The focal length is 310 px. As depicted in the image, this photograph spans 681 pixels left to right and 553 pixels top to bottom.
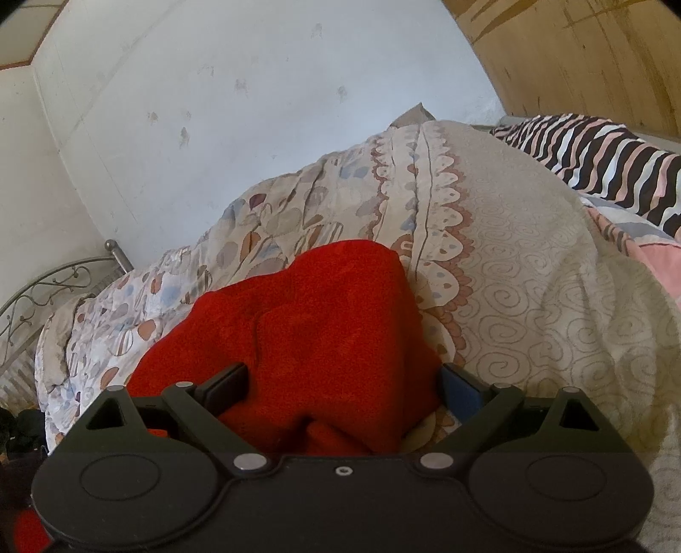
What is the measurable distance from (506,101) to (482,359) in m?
1.343

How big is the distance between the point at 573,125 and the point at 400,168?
0.284 metres

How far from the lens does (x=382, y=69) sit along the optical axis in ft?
3.591

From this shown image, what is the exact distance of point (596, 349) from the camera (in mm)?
98

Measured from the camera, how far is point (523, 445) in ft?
0.183

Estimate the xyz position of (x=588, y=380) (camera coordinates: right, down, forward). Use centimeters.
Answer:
(9.2, 3.3, 9.0)

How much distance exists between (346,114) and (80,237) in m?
1.768

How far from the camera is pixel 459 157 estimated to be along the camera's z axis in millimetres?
382

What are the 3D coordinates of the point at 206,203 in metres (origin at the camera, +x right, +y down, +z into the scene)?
(-0.716, -0.466, 1.508)

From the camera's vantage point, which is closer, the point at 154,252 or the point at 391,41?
the point at 391,41

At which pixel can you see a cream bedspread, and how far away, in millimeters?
[531,277], 163 millimeters

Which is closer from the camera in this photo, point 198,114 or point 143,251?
point 198,114

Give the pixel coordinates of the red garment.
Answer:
(315, 340)

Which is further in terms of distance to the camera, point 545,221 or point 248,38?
point 248,38

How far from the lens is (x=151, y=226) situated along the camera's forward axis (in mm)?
1616

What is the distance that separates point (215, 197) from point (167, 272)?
0.984m

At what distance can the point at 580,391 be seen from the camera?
72 millimetres

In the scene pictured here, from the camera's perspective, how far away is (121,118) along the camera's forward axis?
128.5cm

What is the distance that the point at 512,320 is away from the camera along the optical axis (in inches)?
5.59
